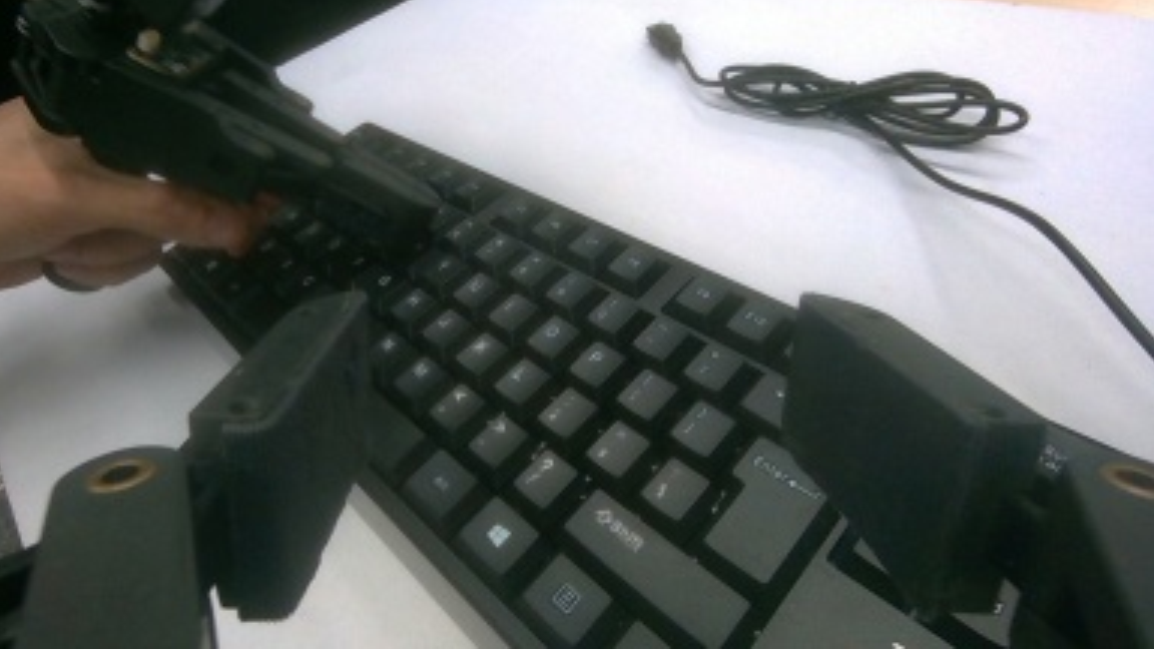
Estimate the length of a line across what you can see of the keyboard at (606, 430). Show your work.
Real size ≈ 12.6 cm
Opposite edges: (448, 576), (758, 292)
Size in pixels = √((758 - 448)² + (576 - 292)²) = 420 px
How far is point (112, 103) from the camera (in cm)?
19.2
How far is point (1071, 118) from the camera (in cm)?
27.1
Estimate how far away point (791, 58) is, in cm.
35.3
